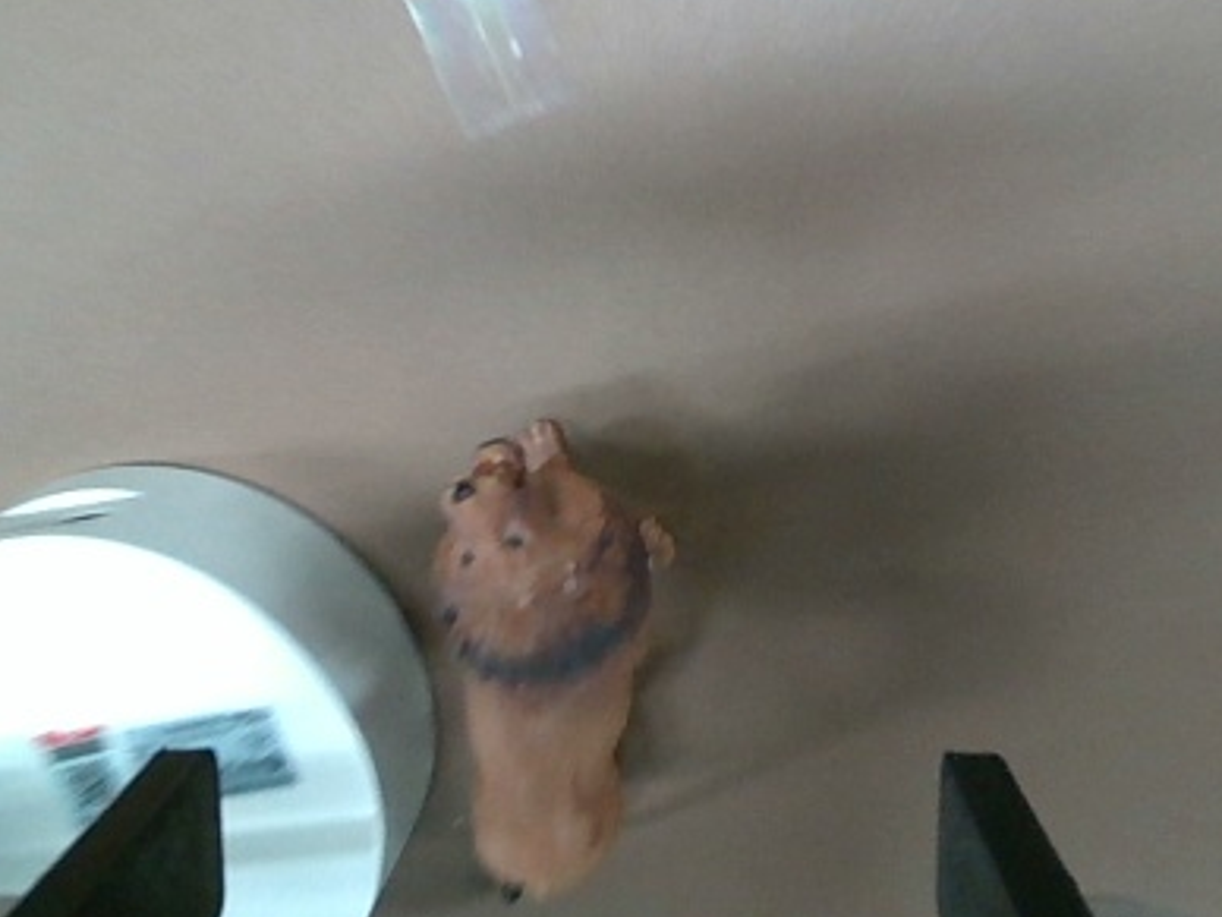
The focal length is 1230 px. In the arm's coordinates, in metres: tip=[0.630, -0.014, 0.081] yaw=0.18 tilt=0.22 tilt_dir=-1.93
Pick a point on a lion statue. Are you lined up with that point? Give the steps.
Lion statue: at (549, 688)
Where the gripper would land: (616, 666)
Gap right in the image ~ -0.010 m
Gap up in the image ~ -0.001 m
Image right, in the arm's axes = (cos(yaw), sin(yaw)) = (cos(0.18), sin(0.18)) = (0.984, 0.179)
Image up, in the arm's axes = (-sin(yaw), cos(yaw)) = (-0.179, 0.984)
Move = gap right * image right + gap up * image up = -0.010 * (0.984, 0.179) + (-0.001) * (-0.179, 0.984) = (-0.010, -0.003) m
Goal = tip + move = (0.630, -0.014) + (-0.010, -0.003) = (0.620, -0.017) m
Length of the move = sqrt((-0.010)**2 + (-0.003)**2) = 0.010 m
Lined up (within 0.02 m)? 0.010 < 0.02, so yes
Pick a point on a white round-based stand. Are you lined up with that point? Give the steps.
White round-based stand: at (121, 732)
Where the gripper would land: (616, 666)
Gap right in the image ~ -0.107 m
Gap up in the image ~ -0.040 m
Image right, in the arm's axes = (cos(yaw), sin(yaw)) = (cos(0.18), sin(0.18)) = (0.984, 0.179)
Image up, in the arm's axes = (-sin(yaw), cos(yaw)) = (-0.179, 0.984)
Move = gap right * image right + gap up * image up = -0.107 * (0.984, 0.179) + (-0.040) * (-0.179, 0.984) = (-0.098, -0.059) m
Goal = tip + move = (0.630, -0.014) + (-0.098, -0.059) = (0.532, -0.073) m
Length of the move = sqrt((-0.098)**2 + (-0.059)**2) = 0.114 m
Lined up (within 0.02 m)? 0.114 >= 0.02, so no
